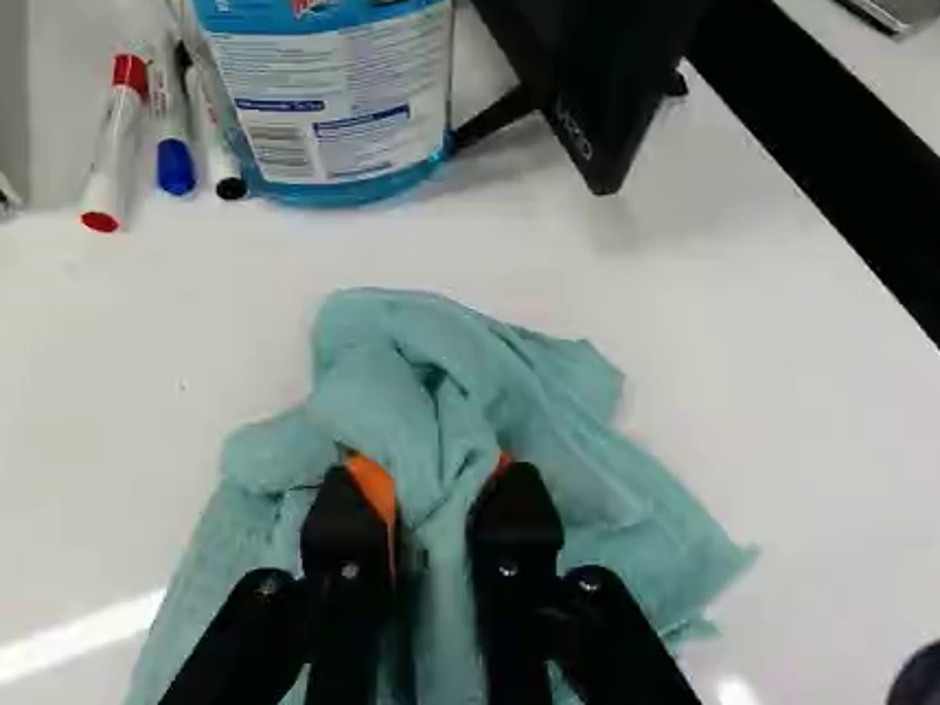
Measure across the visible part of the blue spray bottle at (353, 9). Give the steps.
True span ≈ 9.7 cm
Opposite edges: (189, 9), (452, 9)
Span in the image = 452 − 189 = 263 px
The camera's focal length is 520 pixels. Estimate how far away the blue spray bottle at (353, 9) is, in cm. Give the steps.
Distance from the camera = focal length × true span ÷ span in the image = 520 × 9.7 ÷ 263 = 19.2 cm
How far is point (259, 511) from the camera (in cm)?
18.9
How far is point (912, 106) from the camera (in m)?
0.30
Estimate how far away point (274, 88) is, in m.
0.21
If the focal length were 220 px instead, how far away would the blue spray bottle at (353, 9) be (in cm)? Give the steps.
Distance from the camera = focal length × true span ÷ span in the image = 220 × 9.7 ÷ 263 = 8.1 cm
